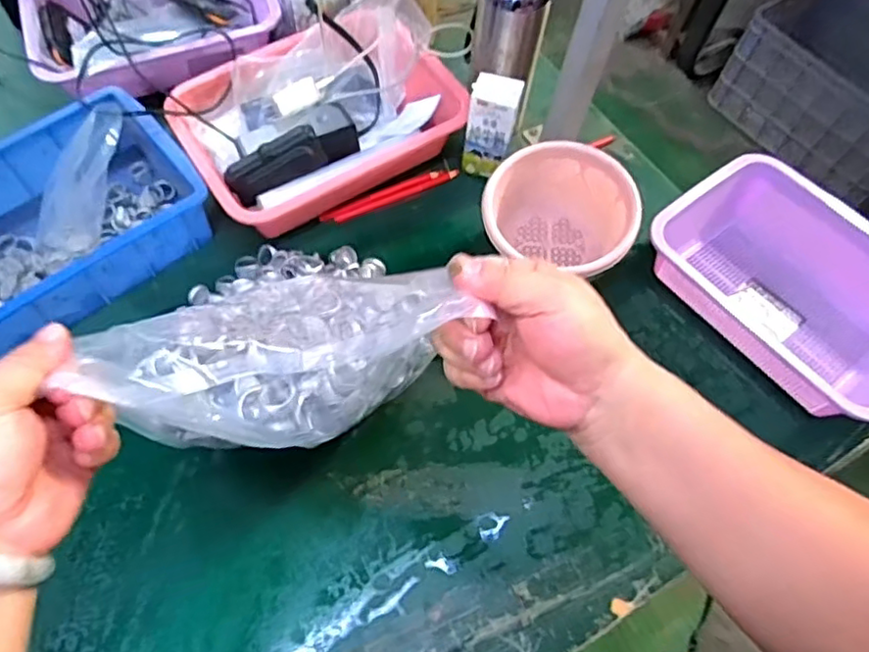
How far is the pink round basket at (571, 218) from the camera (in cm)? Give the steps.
Endpoints: (480, 210), (642, 210)
Actual size: about 16.8 cm
Apparent size = 642 - 480 = 162 px
Focal length: about 630 px
Distance from the camera = focal length * actual size / apparent size = 630 * 16.8 / 162 = 65.3 cm
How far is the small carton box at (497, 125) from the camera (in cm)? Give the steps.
Endpoints: (501, 75), (481, 176)
Actual size: about 11.5 cm
Apparent size = sqrt((501 - 481)^2 + (176 - 75)^2) = 103 px
Distance from the camera = focal length * actual size / apparent size = 630 * 11.5 / 103 = 70.3 cm
